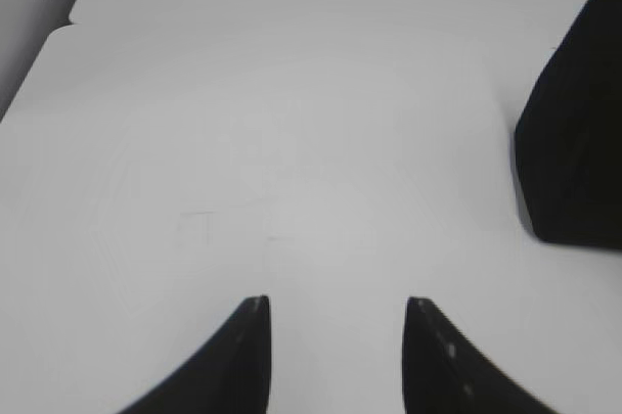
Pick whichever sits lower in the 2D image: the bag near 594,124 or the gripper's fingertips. the gripper's fingertips
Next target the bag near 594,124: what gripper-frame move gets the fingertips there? right: 14.9 cm, then up: 1.2 cm, then forward: 18.8 cm
